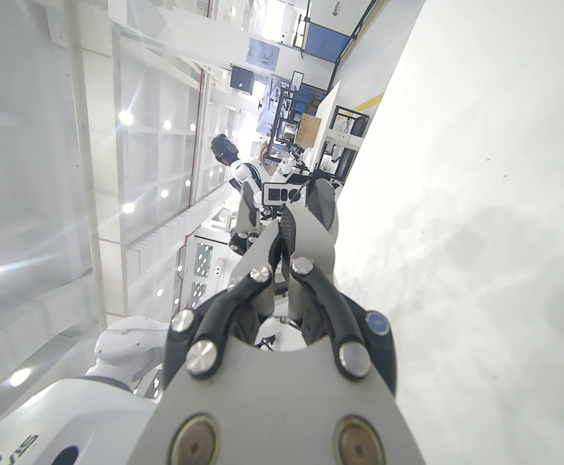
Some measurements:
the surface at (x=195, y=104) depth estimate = 4.76m
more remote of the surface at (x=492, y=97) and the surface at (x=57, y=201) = The surface at (x=57, y=201)
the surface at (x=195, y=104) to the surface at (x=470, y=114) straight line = 5.81m
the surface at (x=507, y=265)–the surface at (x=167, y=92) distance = 5.24m
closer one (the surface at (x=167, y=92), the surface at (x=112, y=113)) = The surface at (x=112, y=113)
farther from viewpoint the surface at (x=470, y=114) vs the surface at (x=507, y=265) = The surface at (x=470, y=114)
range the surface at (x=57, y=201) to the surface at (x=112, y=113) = 1.42m
